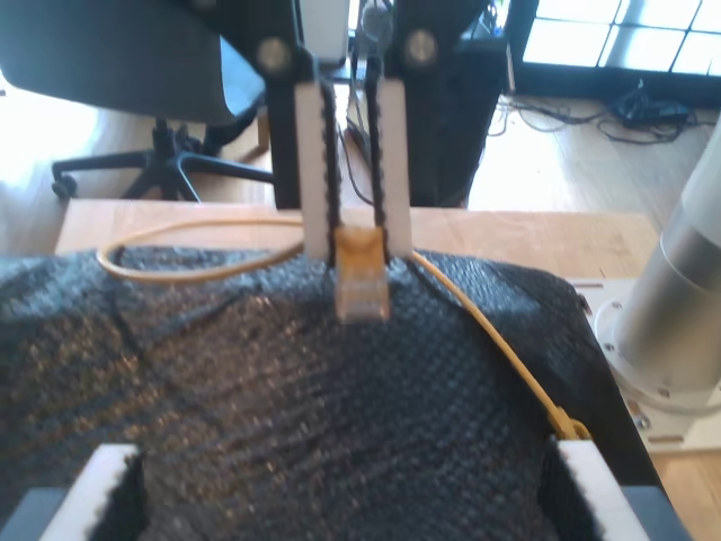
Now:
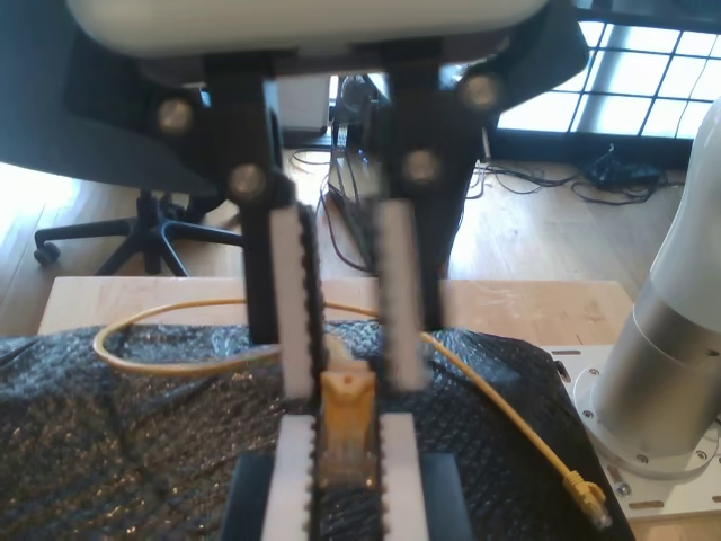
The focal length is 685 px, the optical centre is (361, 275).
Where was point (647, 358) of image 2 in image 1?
[673, 290]
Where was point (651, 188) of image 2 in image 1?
[679, 128]
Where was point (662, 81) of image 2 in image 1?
[697, 13]
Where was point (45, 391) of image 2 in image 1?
[61, 310]
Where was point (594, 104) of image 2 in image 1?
[624, 37]
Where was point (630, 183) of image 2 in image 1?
[658, 121]
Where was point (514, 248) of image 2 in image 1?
[535, 187]
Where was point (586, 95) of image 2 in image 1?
[616, 26]
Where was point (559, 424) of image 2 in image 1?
[580, 355]
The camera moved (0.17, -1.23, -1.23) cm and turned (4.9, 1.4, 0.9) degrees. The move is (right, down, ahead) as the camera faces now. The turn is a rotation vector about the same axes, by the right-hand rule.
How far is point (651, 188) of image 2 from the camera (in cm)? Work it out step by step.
Same point in image 1: (679, 128)
Lens distortion: small
With the camera's turn undone = (679, 128) rotated by (-4.9, -1.4, -0.9) degrees = (653, 185)
Shift in y = 185 - 188 = -3 px, too small to triangulate
Depth by eye ≈ 247.5 cm
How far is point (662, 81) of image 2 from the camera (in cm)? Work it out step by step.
Same point in image 1: (697, 13)
Lens distortion: small
With the camera's turn undone = (697, 13) rotated by (-4.9, -1.4, -0.9) degrees = (664, 76)
Shift in y = 76 - 81 = -5 px, too small to triangulate
Depth by eye ≈ 246.3 cm
